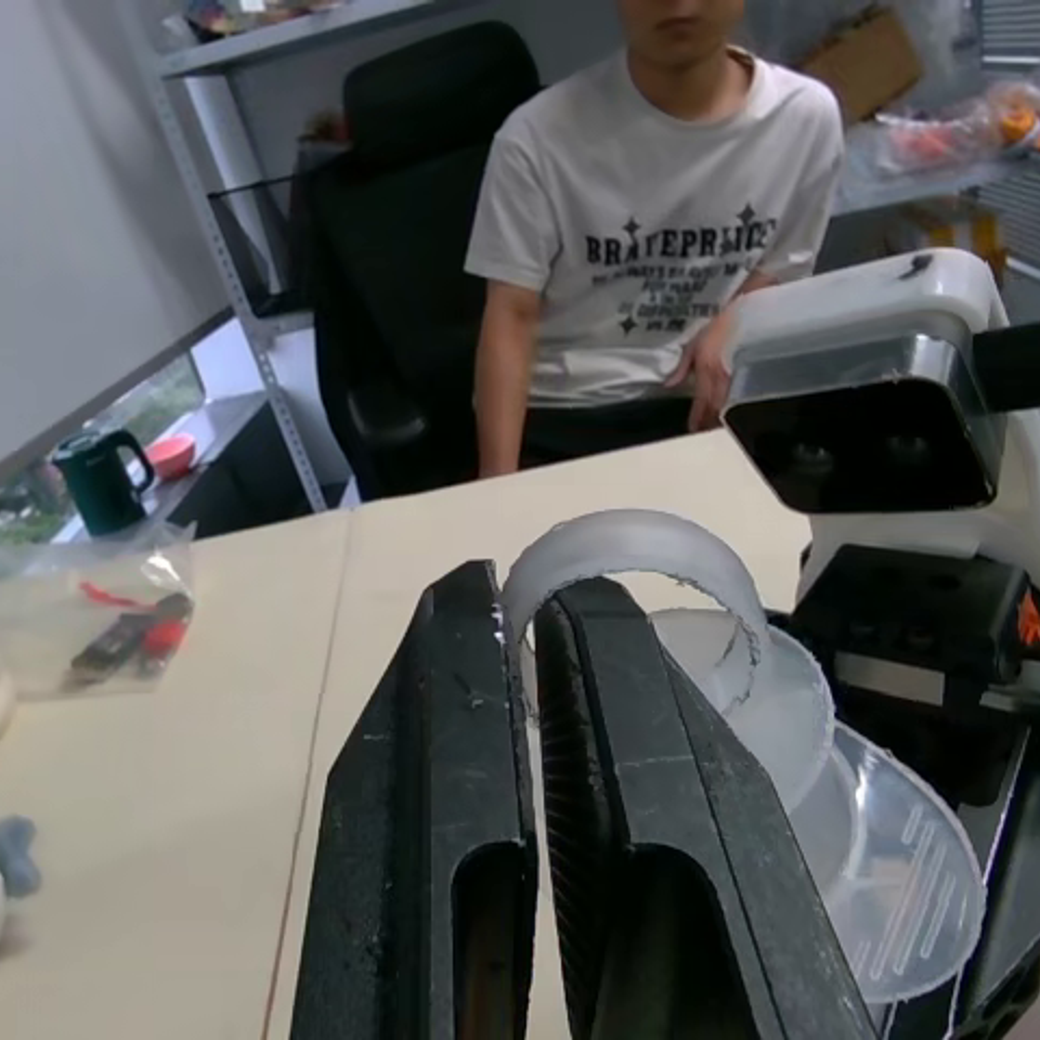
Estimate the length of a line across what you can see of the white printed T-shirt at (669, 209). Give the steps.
Physical span ≈ 44.2 cm
Endpoints: (518, 285), (840, 124)
Span in pixels = √((840 − 518)² + (285 − 124)²) = 360 px
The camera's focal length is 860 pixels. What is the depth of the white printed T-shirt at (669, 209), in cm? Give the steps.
Depth = focal length × physical span / span in pixels = 860 × 44.2 / 360 = 105.6 cm
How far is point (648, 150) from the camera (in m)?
1.038
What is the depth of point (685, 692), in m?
0.074
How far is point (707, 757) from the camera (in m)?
0.068
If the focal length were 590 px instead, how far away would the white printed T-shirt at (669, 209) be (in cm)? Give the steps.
Depth = focal length × physical span / span in pixels = 590 × 44.2 / 360 = 72.4 cm
